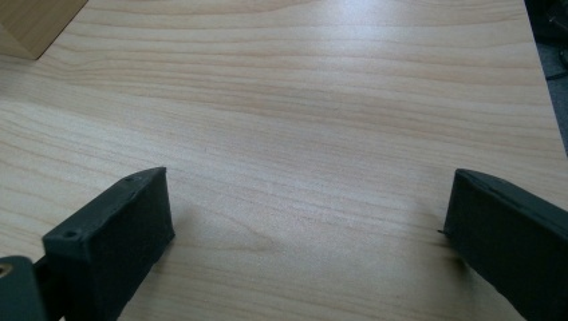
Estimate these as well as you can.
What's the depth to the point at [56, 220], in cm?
about 10 cm
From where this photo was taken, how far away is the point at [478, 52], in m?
about 0.14 m
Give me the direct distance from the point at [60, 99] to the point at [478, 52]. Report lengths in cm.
about 19 cm
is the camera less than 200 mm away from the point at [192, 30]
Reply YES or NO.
YES
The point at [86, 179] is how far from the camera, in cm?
about 11 cm
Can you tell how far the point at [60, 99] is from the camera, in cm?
about 12 cm
